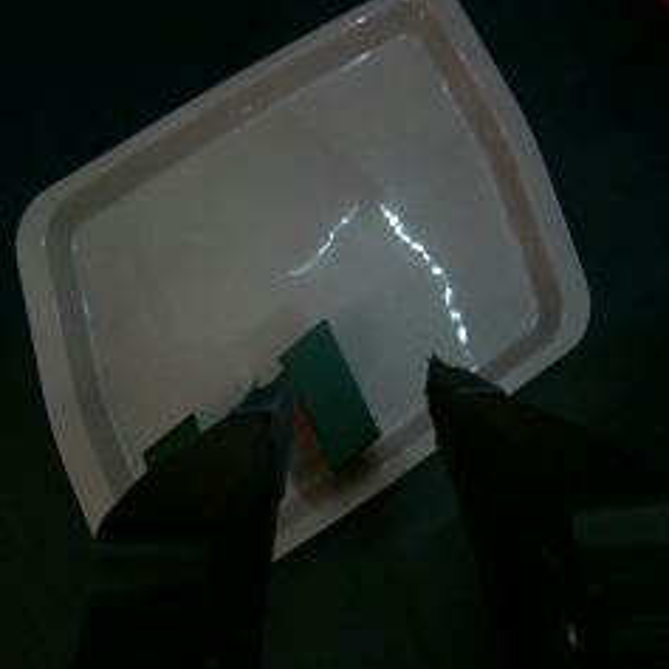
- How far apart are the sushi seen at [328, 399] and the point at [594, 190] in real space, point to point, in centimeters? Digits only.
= 15
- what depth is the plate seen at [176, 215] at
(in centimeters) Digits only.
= 20
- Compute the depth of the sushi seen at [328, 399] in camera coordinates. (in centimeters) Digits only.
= 15
